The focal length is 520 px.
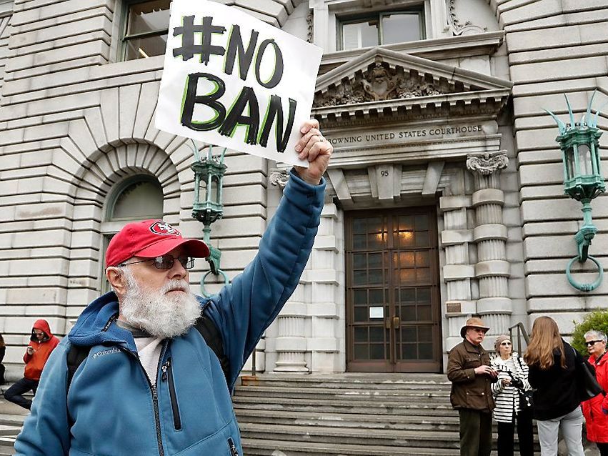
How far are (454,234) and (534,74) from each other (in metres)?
3.97

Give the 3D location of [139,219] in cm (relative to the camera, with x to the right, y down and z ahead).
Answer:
(-457, -25, 1458)

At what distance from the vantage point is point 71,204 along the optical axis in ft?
47.3

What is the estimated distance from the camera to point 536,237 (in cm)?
1064

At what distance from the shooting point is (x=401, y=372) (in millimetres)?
11653

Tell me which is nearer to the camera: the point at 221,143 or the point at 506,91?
the point at 221,143

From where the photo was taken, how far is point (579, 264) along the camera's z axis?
1023 cm

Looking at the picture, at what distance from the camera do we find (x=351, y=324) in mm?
12289

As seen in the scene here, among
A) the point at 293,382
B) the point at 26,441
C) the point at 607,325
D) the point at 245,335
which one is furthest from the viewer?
the point at 293,382

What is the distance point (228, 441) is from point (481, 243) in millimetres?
9875

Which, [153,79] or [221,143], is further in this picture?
[153,79]

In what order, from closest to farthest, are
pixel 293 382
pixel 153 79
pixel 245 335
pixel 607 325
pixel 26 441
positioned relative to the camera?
pixel 26 441
pixel 245 335
pixel 607 325
pixel 293 382
pixel 153 79

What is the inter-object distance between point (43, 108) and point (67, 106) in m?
0.85

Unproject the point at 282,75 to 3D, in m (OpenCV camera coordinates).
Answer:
(-0.11, -0.82, 2.79)

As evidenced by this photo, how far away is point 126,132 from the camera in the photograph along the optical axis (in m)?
14.0

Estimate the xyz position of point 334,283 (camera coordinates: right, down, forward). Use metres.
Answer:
(0.72, 1.29, 12.05)

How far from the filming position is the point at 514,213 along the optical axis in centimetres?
1117

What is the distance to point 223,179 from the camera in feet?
41.8

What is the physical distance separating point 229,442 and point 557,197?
10.4 metres

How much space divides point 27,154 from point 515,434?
14.2 m

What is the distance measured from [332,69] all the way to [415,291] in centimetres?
576

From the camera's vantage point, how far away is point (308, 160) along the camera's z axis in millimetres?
2485
